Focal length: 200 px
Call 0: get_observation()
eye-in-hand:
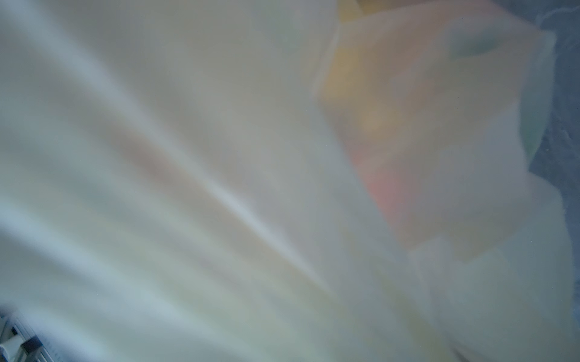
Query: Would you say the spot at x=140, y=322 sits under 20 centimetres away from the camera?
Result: Yes
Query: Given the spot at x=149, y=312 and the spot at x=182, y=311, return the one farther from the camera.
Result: spot at x=149, y=312
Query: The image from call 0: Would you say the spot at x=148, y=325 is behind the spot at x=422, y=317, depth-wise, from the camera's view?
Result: No
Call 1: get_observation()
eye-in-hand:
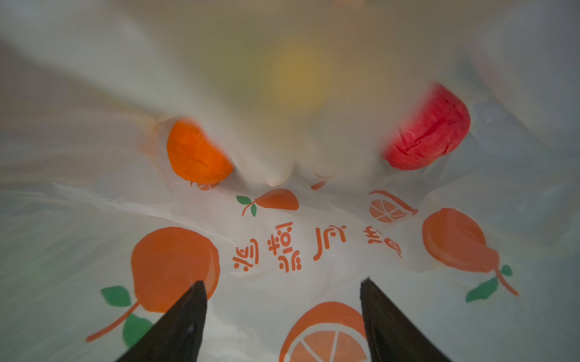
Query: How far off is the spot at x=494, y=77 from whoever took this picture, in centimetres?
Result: 20.4
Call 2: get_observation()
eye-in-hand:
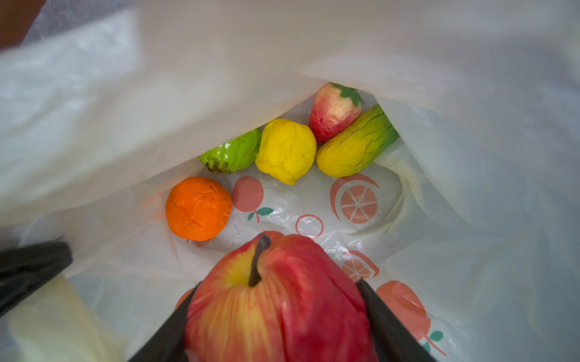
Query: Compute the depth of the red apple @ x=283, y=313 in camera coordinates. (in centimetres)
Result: 6.3
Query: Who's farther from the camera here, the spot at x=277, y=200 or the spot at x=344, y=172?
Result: spot at x=277, y=200
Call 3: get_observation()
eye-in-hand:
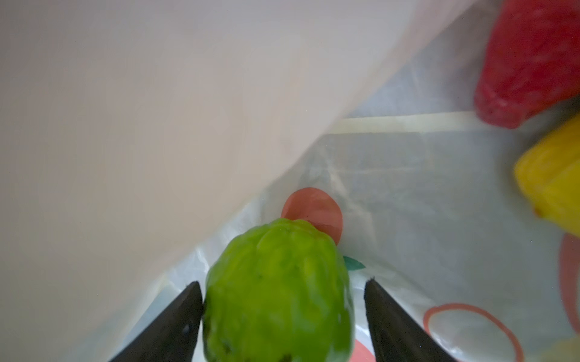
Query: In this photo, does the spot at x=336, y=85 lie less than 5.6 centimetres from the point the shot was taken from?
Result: No
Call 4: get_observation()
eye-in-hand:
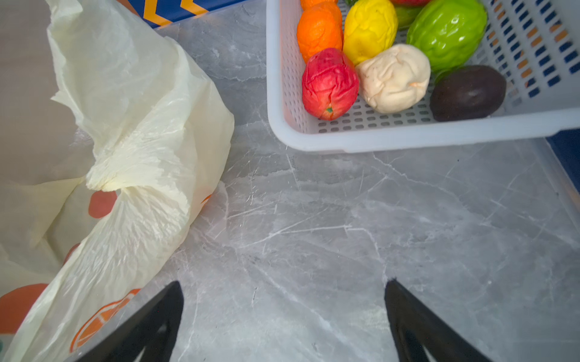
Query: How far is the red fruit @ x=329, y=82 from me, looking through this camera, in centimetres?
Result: 21.9
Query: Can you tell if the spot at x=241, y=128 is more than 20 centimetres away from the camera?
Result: Yes
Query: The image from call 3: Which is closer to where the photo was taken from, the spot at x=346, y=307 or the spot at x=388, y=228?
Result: spot at x=346, y=307
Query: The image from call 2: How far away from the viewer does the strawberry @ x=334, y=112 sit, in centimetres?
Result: 21.0
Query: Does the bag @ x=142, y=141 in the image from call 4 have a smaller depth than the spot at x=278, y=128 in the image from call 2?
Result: Yes
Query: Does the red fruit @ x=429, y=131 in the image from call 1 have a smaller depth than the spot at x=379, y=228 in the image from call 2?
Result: Yes
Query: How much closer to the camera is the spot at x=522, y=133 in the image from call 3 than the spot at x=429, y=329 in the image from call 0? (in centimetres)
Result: 6.6
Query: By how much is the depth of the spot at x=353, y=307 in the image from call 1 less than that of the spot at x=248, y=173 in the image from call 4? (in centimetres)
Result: 7.7
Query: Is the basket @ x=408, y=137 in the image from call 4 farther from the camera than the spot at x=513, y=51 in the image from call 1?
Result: No
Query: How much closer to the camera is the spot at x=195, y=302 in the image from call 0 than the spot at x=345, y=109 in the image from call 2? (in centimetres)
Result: 7.3
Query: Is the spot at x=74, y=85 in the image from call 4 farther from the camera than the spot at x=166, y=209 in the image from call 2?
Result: No
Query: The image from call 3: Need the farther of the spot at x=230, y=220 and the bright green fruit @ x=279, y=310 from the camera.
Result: spot at x=230, y=220
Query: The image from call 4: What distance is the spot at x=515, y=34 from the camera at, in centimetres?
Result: 20.7
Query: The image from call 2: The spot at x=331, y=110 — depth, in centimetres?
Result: 21.0
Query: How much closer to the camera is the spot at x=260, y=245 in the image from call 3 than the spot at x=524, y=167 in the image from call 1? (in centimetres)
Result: 11.1
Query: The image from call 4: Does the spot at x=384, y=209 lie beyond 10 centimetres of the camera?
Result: Yes
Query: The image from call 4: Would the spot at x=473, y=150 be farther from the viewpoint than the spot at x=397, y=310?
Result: Yes
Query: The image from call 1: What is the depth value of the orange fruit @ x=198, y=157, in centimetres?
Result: 20.8
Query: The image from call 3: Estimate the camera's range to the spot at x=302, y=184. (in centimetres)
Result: 13.6
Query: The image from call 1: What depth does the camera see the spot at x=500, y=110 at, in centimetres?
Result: 20.3
